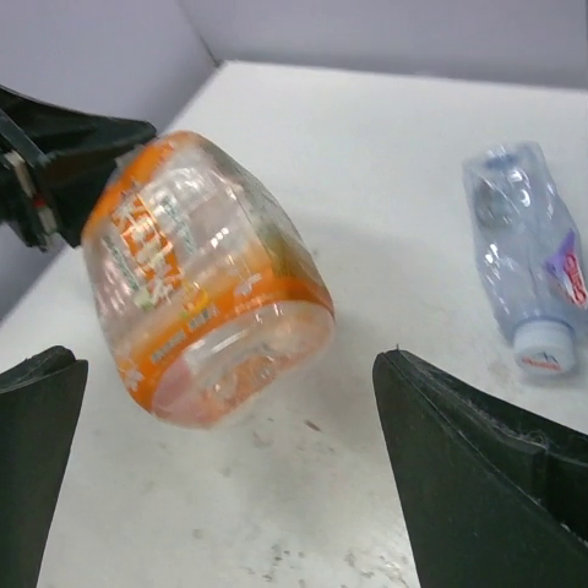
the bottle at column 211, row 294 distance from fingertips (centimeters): 8.8
